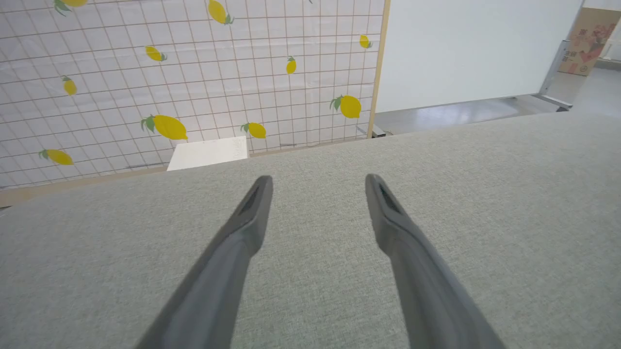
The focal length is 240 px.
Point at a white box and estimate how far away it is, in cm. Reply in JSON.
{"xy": [208, 152], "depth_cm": 71.7}
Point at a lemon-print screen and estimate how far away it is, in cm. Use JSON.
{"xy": [170, 72], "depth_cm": 63.2}
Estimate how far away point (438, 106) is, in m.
1.16
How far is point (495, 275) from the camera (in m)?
0.16
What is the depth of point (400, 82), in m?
1.02
